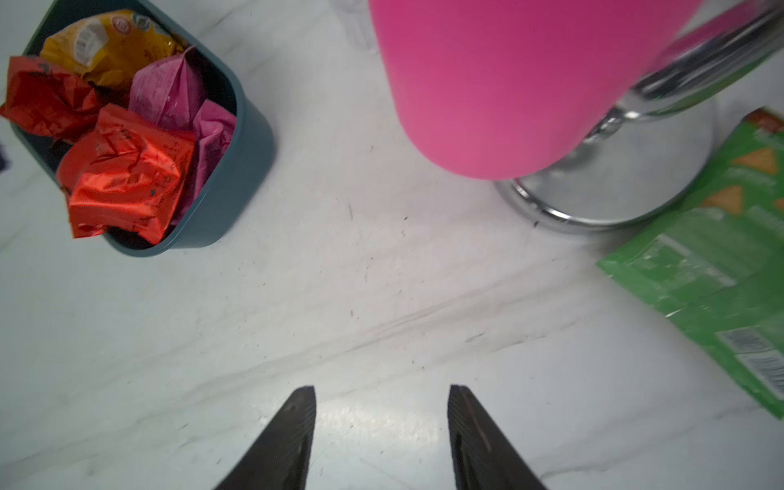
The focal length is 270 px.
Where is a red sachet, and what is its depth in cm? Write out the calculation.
Location: (123, 169)
Edge pixels: (100, 234), (142, 118)
Size in pixels = √((142 − 100)² + (234 − 118)²) = 123 px
Actual size ≈ 9.5 cm
Distance = focal length × actual size / size in pixels = 270 × 9.5 / 123 = 20.9 cm
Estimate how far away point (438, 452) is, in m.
0.222
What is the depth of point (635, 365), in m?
0.203
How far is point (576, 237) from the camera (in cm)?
21.8
